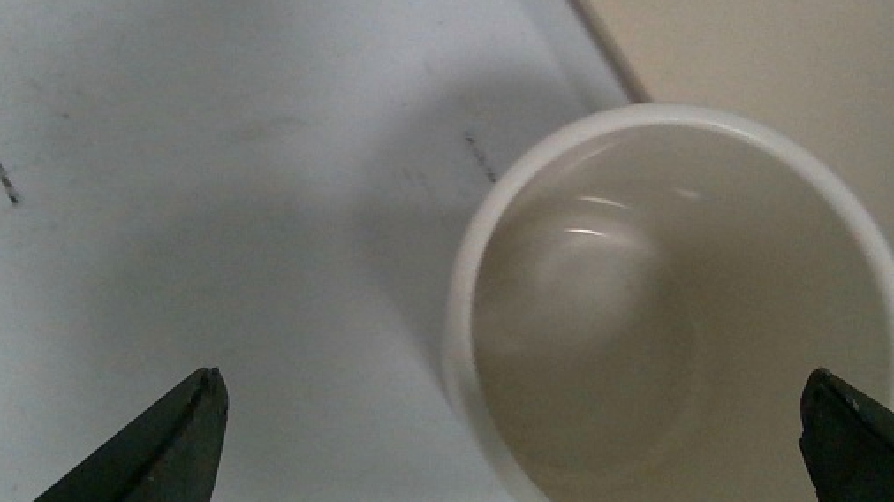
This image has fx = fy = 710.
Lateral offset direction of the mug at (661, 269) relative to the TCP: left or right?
right
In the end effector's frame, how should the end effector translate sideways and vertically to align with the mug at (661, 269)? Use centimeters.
right: 6.4 centimeters; down: 5.6 centimeters
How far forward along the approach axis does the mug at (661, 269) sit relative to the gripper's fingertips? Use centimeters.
11.2 centimeters
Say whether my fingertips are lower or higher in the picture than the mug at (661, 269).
lower
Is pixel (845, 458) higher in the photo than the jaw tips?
no
